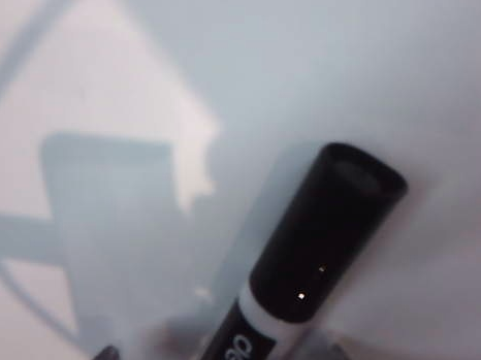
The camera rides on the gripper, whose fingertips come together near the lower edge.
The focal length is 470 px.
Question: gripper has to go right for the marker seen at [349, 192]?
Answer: yes

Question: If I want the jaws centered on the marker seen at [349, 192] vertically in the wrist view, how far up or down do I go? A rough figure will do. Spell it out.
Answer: up four centimetres

